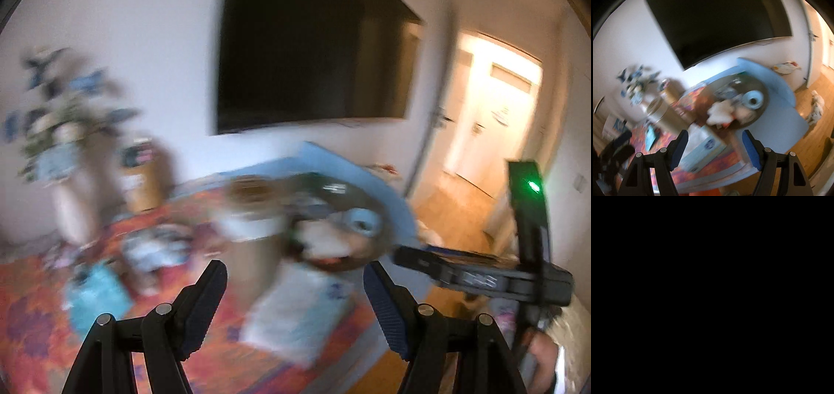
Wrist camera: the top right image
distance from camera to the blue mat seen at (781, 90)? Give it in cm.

29.3

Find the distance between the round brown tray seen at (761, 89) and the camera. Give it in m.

0.286

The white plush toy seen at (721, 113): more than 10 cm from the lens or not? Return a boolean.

true

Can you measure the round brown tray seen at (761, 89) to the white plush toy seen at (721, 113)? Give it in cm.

16.4

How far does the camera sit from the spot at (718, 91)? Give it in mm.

407

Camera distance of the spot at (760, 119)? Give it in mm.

292

